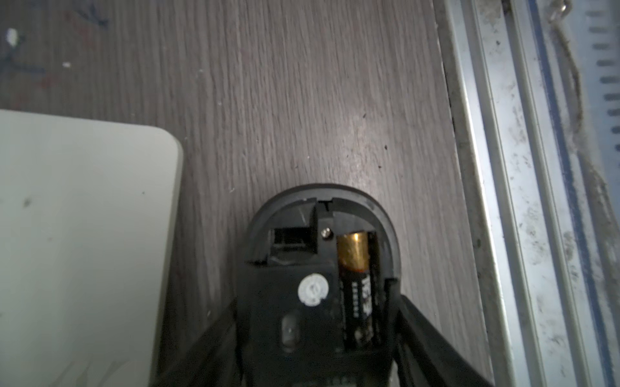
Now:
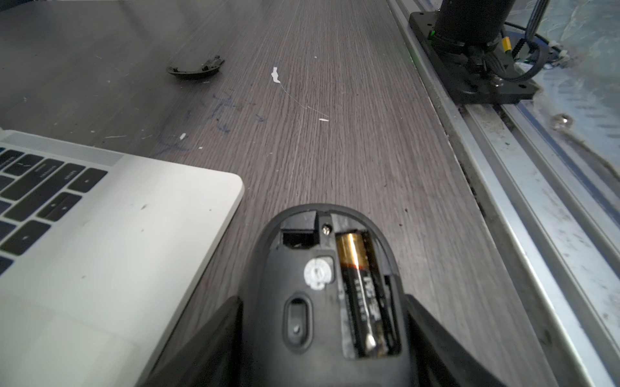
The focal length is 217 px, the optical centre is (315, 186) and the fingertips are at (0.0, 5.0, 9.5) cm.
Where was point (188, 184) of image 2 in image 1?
[88, 153]
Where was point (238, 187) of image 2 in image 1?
[174, 152]
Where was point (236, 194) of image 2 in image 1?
[174, 164]
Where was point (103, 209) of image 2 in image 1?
out of view
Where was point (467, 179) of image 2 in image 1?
[449, 97]
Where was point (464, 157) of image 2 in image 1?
[450, 64]
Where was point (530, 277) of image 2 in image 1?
[480, 202]
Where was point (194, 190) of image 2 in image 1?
[102, 161]
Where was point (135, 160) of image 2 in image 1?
out of view
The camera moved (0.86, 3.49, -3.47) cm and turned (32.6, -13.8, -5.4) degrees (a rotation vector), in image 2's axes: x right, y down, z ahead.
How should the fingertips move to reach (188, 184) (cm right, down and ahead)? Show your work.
Match in image 1: (88, 153)
Lens distortion: small
Corrected for the turn = (88, 153) rotated by (-32.6, 13.8, 5.4) degrees = (167, 260)
Shift in y = 260 − 184 = 76 px
Pixels from centre = 260 − 186 = 74 px
Depth = (focal length × move down − pixels from centre × move ahead) / shift = (217 × 3.49 − 74 × (-3.47)) / 76 = (757.33 − (-256.78)) / 76 = 1014.11 / 76 = 13.3 cm
Right of the camera = (x − centre x) × depth / focal length = (188 − 315) × 13.3 / 217 = -7.8 cm
Down from the camera = (y − centre y) × depth / focal length = (184 − 186) × 13.3 / 217 = -0.1 cm
Offset = (right, down, depth) − fingertips = (-7.8, -0.1, 13.3) − (0.0, 5.0, 9.5) = (-7.8, -5.1, 3.8) cm
Between the fingers? no
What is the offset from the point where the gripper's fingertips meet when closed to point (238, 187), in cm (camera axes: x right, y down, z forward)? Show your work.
Match in image 1: (174, 152)
Lens distortion: small
Corrected for the turn = (174, 152) rotated by (-32.6, 13.8, 5.4) degrees = (232, 267)
Shift in y = 267 − 187 = 80 px
Pixels from centre = 267 − 186 = 81 px
Depth = (focal length × move down − pixels from centre × move ahead) / shift = (217 × 3.49 − 81 × (-3.47)) / 80 = (757.33 − (-281.07)) / 80 = 1038.4 / 80 = 13.0 cm
Right of the camera = (x − centre x) × depth / focal length = (238 − 315) × 13.0 / 217 = -4.6 cm
Down from the camera = (y − centre y) × depth / focal length = (187 − 186) × 13.0 / 217 = 0.1 cm
Offset = (right, down, depth) − fingertips = (-4.6, 0.1, 13.0) − (0.0, 5.0, 9.5) = (-4.6, -4.9, 3.5) cm
Between the fingers? no
